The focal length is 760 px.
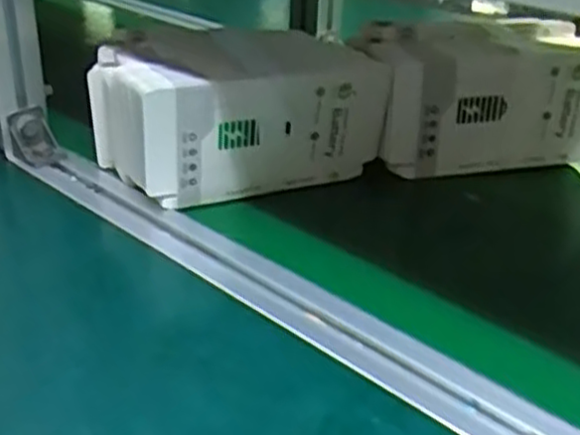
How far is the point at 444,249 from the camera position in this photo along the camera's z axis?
586mm

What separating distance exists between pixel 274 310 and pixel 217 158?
0.127 meters

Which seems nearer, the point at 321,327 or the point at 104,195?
the point at 321,327

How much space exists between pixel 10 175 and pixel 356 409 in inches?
13.84

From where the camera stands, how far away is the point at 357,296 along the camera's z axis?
0.468 m

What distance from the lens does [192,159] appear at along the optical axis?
49.4 cm

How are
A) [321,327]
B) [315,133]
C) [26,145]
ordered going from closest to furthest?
[321,327] → [315,133] → [26,145]

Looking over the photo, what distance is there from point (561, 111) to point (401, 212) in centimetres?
13.7

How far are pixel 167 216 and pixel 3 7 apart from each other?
0.217 metres

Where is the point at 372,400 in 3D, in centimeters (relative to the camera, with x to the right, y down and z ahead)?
(3.8, 8.5, 35.2)

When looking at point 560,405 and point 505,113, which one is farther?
point 505,113

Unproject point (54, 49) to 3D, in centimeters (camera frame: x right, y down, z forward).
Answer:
(-24.9, -17.8, 79.1)

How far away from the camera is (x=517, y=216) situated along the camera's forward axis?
584mm

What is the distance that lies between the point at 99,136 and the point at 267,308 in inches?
8.76

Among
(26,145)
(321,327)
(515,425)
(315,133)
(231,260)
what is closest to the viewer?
(515,425)

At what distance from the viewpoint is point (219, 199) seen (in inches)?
20.39

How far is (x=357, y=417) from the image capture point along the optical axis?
0.342m

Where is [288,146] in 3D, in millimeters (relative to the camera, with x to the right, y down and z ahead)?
(-1, -49, 518)

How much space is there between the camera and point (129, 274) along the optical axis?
45.4cm

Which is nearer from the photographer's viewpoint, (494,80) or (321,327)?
(321,327)

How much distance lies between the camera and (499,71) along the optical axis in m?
0.542

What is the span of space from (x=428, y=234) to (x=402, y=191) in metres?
0.041

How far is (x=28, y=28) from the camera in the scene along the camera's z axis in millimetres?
578
